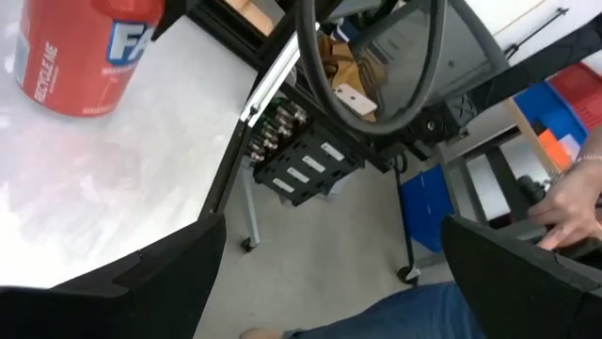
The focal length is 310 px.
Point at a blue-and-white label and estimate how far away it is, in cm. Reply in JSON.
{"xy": [130, 33], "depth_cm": 19.0}
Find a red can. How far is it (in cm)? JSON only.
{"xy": [85, 37], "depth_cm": 18.1}
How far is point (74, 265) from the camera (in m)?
0.19
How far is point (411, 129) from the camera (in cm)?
48.4
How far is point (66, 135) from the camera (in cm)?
22.4
